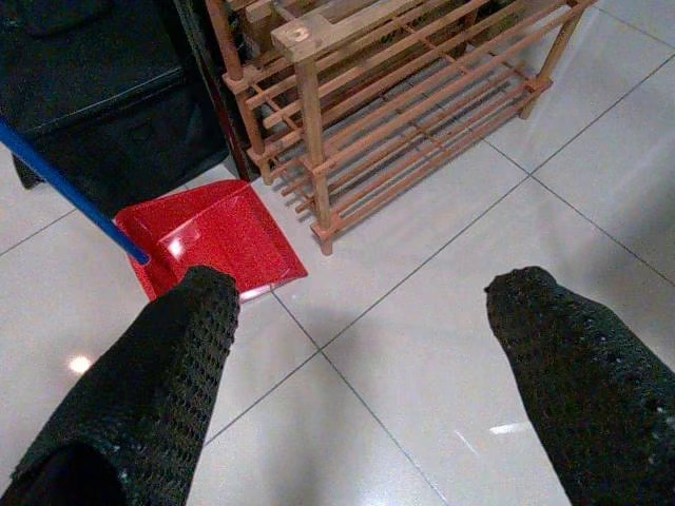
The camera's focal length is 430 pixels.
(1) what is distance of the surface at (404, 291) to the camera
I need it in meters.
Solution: 0.766 m.
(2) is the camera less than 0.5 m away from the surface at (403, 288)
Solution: Nope.
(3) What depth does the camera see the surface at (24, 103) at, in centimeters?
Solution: 67.4 cm.
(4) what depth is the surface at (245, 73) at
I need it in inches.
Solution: 24.3 in.
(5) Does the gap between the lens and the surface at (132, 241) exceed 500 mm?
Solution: Yep.
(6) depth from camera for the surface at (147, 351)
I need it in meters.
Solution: 0.067 m.
